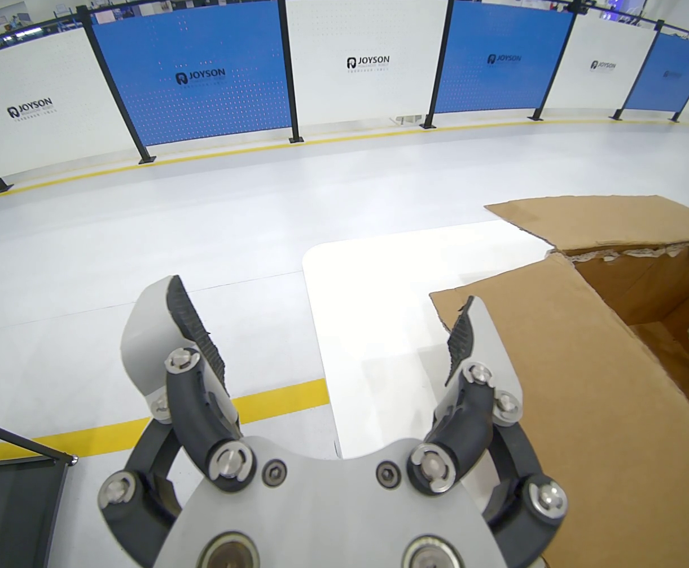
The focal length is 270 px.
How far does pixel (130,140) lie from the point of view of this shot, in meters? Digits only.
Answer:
2.2
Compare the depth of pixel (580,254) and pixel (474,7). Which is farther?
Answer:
pixel (474,7)
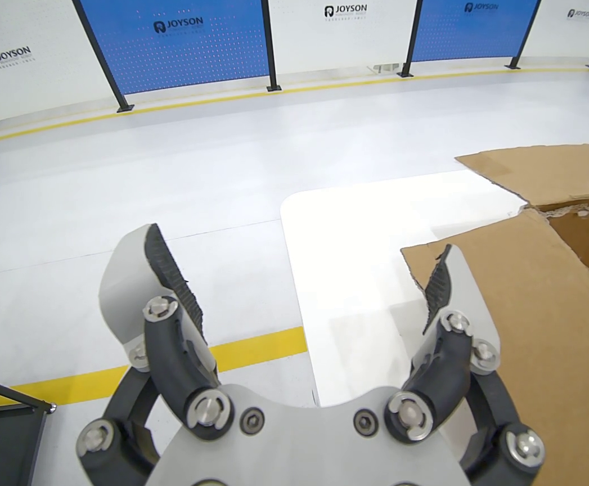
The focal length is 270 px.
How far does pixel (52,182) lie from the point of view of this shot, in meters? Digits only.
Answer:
1.8
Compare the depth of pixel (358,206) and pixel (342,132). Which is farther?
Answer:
pixel (342,132)
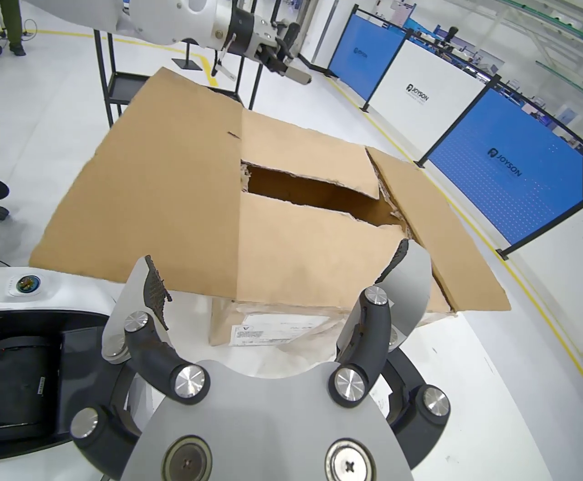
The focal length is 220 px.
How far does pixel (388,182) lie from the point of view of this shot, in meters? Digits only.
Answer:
0.3
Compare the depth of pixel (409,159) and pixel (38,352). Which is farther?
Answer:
pixel (409,159)
